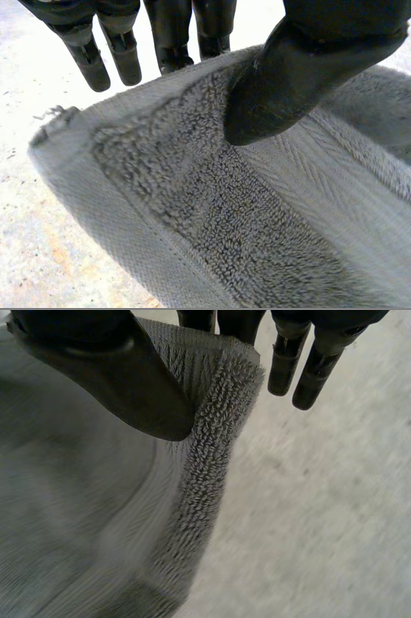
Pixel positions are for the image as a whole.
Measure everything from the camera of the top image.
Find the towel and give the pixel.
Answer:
(193, 212)

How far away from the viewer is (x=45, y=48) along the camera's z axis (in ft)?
2.45

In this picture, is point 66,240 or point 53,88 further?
point 53,88

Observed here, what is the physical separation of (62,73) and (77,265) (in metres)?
0.53

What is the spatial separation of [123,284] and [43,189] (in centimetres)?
26.9

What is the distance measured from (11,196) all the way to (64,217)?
127 millimetres

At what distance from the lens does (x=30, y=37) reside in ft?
2.49

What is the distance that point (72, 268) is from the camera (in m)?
0.47

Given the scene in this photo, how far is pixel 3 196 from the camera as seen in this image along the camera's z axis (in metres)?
0.52

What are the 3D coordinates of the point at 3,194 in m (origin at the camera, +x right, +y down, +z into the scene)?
(-0.427, 0.081, 0.526)

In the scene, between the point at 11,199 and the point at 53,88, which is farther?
the point at 53,88

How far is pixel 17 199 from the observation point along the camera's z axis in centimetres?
52.4

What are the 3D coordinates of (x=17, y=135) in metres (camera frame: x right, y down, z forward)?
(-0.451, -0.050, 0.597)

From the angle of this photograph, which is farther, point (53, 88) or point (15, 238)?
point (53, 88)

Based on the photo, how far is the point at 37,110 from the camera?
0.64 metres

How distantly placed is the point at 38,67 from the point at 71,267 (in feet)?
1.85

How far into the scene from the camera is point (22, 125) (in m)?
0.61

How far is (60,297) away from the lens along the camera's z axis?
0.45 m
